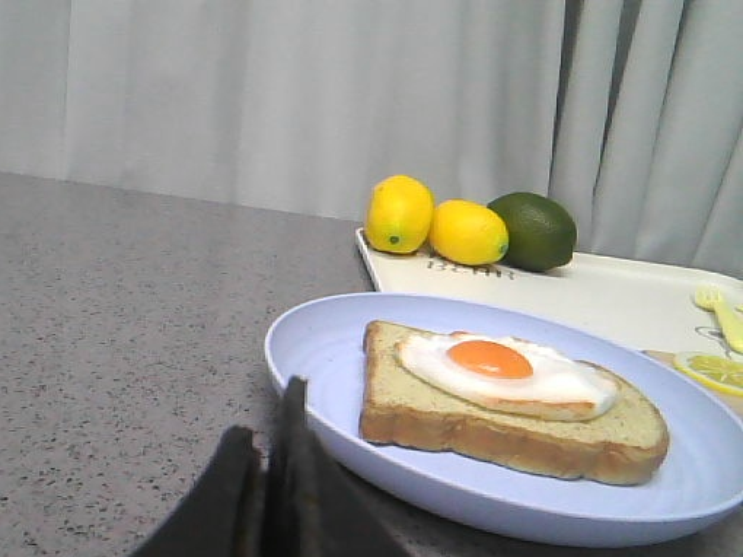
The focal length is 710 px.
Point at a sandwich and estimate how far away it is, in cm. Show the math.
Location: (509, 397)
Edges: (365, 375), (668, 433)
Span in pixels = √((668 - 365)² + (433 - 375)²) = 309 px
True span ≈ 14.0 cm
Depth = focal length × true span / span in pixels = 710 × 14.0 / 309 = 32.2 cm
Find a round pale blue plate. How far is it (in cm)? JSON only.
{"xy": [321, 349], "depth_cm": 39.3}
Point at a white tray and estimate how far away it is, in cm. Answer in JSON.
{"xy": [598, 283], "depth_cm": 65.9}
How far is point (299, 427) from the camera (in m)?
0.117
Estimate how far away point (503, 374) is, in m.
0.335
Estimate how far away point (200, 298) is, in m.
0.484
